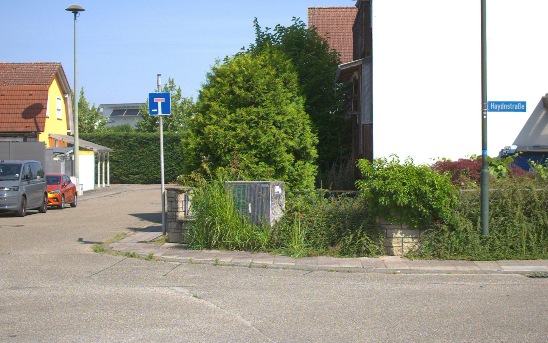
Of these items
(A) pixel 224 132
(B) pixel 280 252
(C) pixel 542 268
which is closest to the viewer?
(C) pixel 542 268

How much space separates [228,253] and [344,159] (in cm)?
1121

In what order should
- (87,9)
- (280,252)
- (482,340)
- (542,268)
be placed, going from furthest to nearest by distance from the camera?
(87,9) → (280,252) → (542,268) → (482,340)

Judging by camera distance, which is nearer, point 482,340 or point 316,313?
point 482,340

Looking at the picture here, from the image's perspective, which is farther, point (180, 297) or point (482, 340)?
point (180, 297)

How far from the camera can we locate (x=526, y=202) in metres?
14.1

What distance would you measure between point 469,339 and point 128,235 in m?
14.3

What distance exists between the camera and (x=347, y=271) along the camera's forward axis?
13.1 m

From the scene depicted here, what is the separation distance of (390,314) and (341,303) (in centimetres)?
78

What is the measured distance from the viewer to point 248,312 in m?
9.59

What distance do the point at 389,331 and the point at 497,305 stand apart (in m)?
2.01

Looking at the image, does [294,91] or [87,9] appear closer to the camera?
[294,91]

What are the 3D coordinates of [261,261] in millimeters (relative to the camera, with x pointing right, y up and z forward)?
(-151, -1336, 14116)

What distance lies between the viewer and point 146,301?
1022 centimetres

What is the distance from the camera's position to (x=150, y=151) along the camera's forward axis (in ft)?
261

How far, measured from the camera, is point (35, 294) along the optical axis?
35.9 ft

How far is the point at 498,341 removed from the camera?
26.0 ft

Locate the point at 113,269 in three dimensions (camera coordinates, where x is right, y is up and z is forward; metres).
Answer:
(-2.24, -1.42, 13.81)

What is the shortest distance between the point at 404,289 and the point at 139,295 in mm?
3035

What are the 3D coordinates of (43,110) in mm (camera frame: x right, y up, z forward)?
(-14450, 3629, 61792)

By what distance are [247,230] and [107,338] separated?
25.8 ft

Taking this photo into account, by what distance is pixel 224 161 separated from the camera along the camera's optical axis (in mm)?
21628

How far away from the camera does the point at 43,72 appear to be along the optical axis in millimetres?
64266
